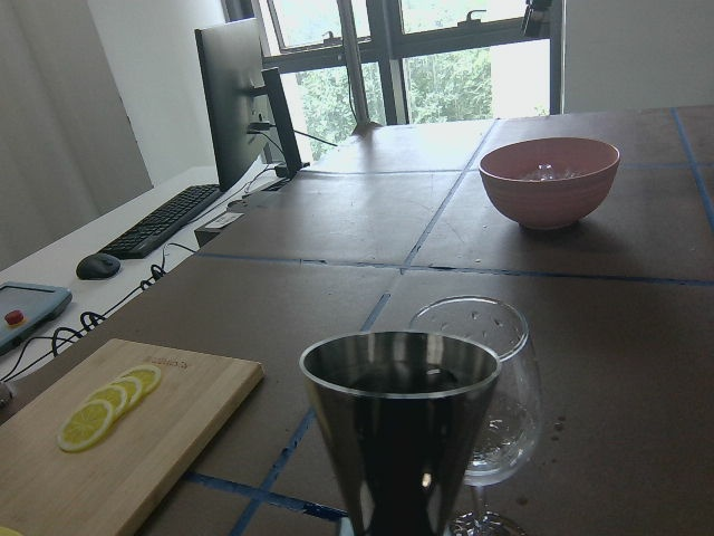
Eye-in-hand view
Which side edge of the image is the pink round bowl at (549, 198) not close to, left or right?
=> left
Does the pink round bowl at (549, 198) fall inside the left half of the frame?
=> no
